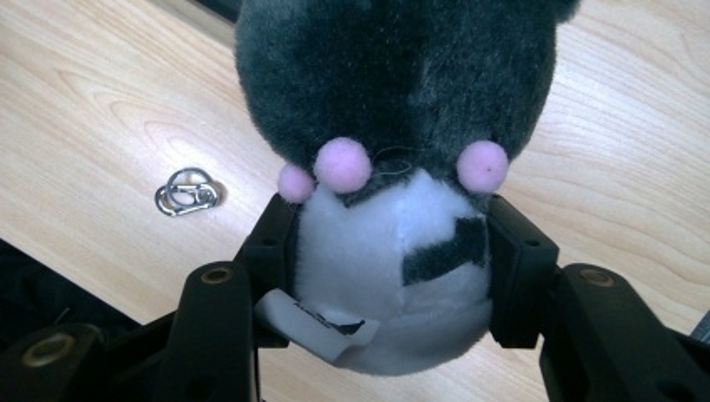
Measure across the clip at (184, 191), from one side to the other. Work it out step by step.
Actual size ≈ 3.2 cm
Opposite edges: (178, 171), (191, 212)
Size in the image = √((191 - 178)² + (212 - 171)²) = 43 px
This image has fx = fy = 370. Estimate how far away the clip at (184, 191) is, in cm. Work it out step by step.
Distance = focal length × actual size / size in the image = 370 × 3.2 / 43 = 27.5 cm
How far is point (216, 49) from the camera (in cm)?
25.4
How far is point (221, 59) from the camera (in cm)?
25.5
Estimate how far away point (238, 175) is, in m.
0.262
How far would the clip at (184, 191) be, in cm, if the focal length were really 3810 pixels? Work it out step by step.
Distance = focal length × actual size / size in the image = 3810 × 3.2 / 43 = 283.5 cm
